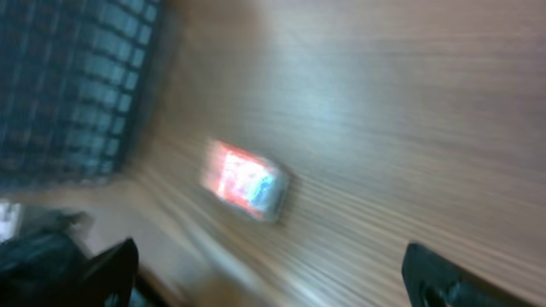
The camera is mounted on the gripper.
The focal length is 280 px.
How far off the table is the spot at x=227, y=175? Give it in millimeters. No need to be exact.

30

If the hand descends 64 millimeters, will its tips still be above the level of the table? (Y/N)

Y

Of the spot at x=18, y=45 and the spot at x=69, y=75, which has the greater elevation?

spot at x=18, y=45

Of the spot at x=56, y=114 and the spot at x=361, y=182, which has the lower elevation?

spot at x=361, y=182

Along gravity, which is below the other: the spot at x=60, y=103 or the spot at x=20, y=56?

spot at x=60, y=103

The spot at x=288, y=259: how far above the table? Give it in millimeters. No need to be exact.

0

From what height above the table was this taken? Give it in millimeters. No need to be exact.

230

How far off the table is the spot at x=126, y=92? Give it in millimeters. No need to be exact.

55

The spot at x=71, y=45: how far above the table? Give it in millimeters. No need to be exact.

138

